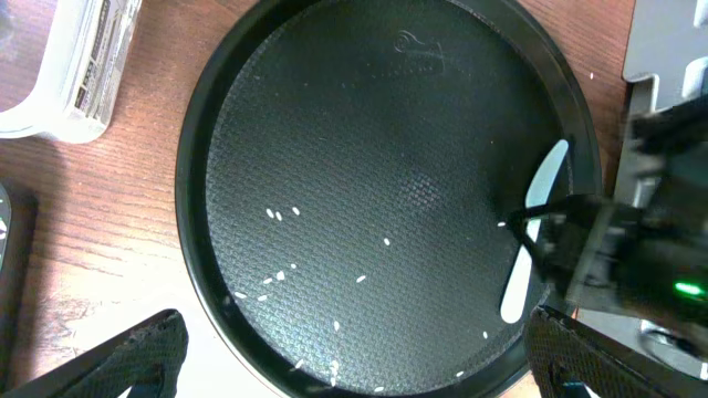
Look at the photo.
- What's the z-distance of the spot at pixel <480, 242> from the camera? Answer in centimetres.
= 31.1
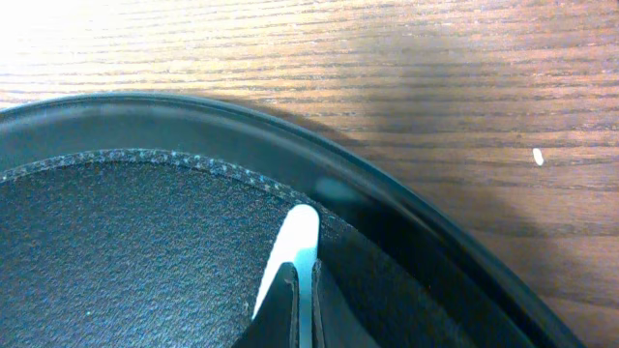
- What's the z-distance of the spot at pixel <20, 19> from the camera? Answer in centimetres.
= 19.2
